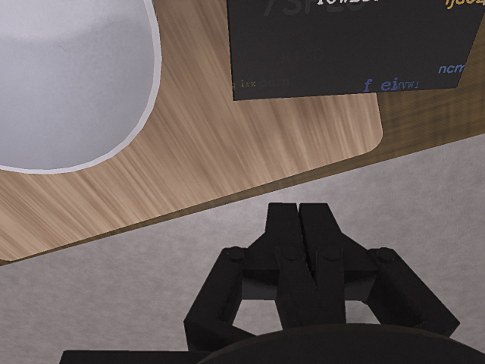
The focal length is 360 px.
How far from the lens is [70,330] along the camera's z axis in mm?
2181

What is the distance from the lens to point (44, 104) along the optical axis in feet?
0.680

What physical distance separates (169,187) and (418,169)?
52.89 inches

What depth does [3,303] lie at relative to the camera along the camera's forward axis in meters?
1.977

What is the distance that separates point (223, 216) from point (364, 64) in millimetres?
1419

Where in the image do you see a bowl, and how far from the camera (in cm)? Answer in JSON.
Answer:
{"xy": [32, 79], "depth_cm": 20.6}

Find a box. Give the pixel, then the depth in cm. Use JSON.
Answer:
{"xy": [347, 45], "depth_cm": 14.9}

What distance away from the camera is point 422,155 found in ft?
4.469

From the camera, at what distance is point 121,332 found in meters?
2.200

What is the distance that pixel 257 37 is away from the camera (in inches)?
5.75

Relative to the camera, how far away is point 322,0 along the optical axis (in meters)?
0.138

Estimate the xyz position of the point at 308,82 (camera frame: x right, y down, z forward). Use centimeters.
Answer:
(2.8, -4.3, 15.9)

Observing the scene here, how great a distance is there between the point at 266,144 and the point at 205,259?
1557mm

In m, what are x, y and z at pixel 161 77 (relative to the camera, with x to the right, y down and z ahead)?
(-0.048, -0.063, 0.217)

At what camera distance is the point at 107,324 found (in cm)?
213.8

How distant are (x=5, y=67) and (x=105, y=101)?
0.060m
